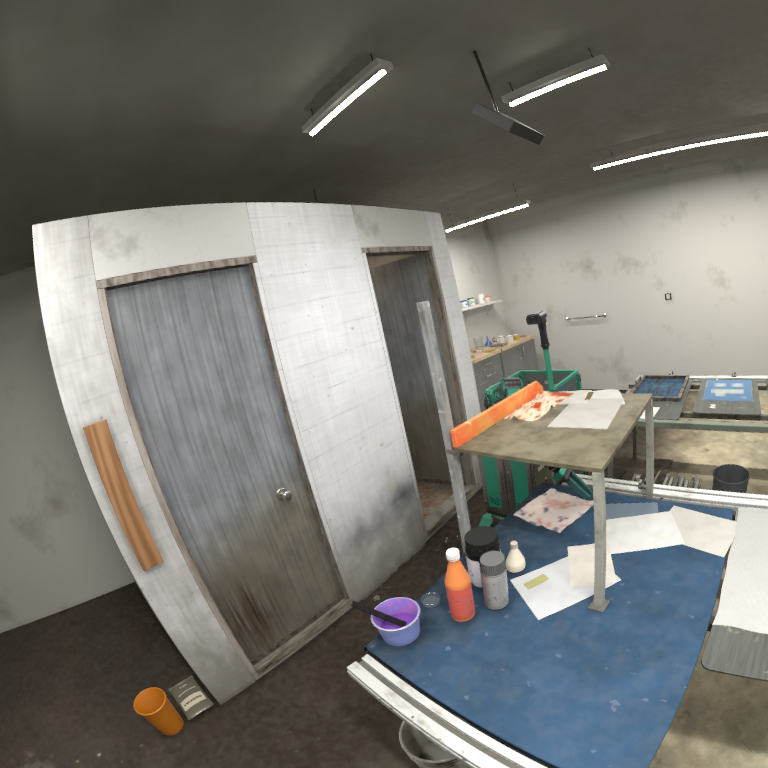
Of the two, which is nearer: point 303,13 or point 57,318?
point 303,13

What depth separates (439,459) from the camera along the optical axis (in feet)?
10.668

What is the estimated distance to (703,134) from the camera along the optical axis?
2.085 metres

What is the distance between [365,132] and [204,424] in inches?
72.09

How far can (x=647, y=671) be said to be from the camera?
604 millimetres

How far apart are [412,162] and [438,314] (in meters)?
1.202

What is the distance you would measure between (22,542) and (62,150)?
9.298 feet

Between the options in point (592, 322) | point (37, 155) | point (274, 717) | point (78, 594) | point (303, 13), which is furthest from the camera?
point (592, 322)

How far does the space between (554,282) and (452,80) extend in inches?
158.57

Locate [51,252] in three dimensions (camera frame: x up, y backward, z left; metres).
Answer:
(0.491, -1.038, 1.241)

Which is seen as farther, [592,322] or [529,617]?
[592,322]

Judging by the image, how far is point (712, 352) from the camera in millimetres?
3533

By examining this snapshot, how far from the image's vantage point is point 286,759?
3.530ft

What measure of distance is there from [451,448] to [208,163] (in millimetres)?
1984

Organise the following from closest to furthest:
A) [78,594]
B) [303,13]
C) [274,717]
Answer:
[303,13] < [274,717] < [78,594]

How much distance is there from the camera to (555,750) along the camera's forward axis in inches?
19.91

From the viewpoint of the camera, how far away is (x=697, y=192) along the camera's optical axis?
3.099 m

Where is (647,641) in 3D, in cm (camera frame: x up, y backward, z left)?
(-65.6, -68.9, -67.1)

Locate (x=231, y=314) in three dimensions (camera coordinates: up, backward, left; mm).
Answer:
(316, -1676, 693)

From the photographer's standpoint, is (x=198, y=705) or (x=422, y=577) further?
(x=422, y=577)

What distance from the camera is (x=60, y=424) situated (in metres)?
2.276

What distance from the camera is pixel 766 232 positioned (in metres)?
2.600

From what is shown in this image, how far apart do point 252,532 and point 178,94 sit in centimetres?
195.5
